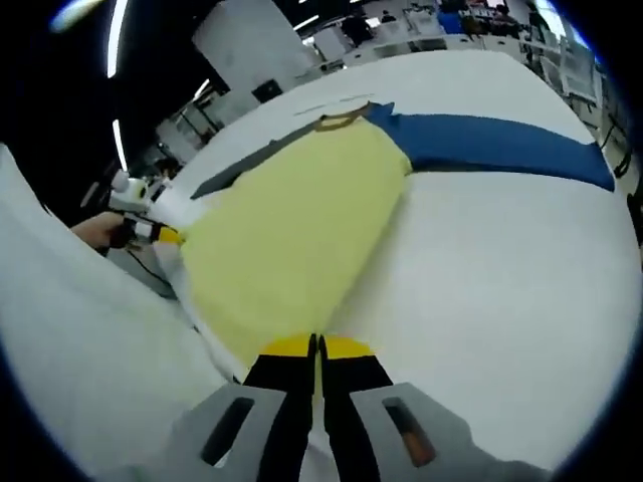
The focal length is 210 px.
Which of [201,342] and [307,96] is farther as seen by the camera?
[307,96]

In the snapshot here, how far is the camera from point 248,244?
251mm

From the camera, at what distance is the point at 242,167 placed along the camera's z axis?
0.486 meters

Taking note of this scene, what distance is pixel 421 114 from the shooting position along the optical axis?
0.834 feet

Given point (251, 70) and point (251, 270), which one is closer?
point (251, 270)

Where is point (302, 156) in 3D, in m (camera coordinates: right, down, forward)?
(-0.026, -0.143, 0.337)

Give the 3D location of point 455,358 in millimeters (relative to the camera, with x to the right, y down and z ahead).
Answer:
(82, 71, 94)

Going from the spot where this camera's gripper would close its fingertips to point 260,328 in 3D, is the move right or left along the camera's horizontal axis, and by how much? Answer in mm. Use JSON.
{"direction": "left", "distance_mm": 61}

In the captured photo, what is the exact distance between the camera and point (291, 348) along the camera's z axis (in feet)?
0.295

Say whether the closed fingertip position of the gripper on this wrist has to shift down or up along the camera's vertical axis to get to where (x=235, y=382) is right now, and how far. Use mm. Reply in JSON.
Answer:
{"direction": "down", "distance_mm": 76}

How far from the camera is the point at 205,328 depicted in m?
0.218

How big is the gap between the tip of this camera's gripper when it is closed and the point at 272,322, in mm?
64

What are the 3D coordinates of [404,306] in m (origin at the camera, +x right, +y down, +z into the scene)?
(0.058, 0.044, 0.132)

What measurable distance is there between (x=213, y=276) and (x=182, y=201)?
0.625m

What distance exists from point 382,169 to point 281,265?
14.9 cm

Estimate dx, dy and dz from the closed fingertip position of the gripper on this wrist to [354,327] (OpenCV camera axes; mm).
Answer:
(14, 6, 13)

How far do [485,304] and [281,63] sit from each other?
10.828 feet

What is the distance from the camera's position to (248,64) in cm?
220.6

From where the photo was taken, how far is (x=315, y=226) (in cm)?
21.4

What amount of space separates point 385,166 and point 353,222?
0.270ft

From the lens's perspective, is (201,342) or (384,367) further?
(201,342)

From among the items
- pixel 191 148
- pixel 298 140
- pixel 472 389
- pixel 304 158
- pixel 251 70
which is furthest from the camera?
pixel 191 148

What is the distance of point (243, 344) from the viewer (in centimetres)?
16.8

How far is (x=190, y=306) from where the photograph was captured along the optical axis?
0.258 meters

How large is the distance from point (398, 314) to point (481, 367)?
0.229ft

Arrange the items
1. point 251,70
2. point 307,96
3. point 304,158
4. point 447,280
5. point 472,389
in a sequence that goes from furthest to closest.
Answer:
point 251,70, point 307,96, point 304,158, point 447,280, point 472,389

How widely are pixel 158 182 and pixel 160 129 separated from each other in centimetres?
165.4
